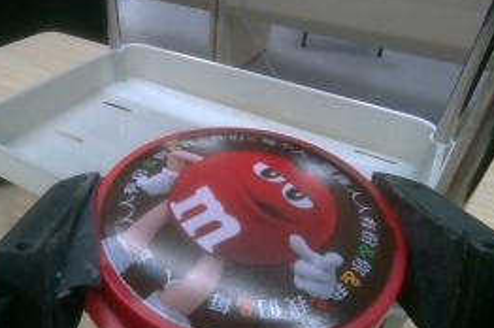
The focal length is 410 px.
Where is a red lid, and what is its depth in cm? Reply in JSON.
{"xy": [255, 255], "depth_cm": 7.5}
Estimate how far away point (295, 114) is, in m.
0.38
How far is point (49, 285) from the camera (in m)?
0.07
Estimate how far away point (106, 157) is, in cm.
33.6
